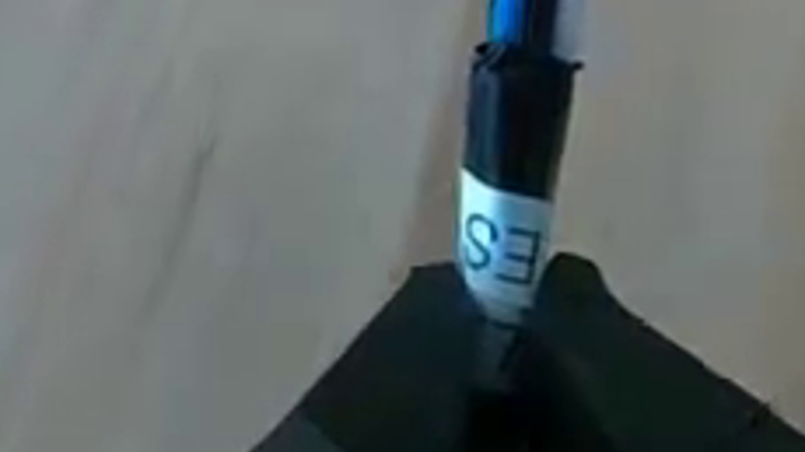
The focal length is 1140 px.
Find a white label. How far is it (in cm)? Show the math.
Pixel: (505, 211)
Edge pixels: (504, 190), (504, 320)
Span in the image = 320 - 190 = 130 px
True span ≈ 1.1 cm
Depth = focal length * true span / span in the image = 1140 * 1.1 / 130 = 9.6 cm
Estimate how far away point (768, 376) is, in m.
0.141
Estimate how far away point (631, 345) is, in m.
0.085
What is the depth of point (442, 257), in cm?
13.8
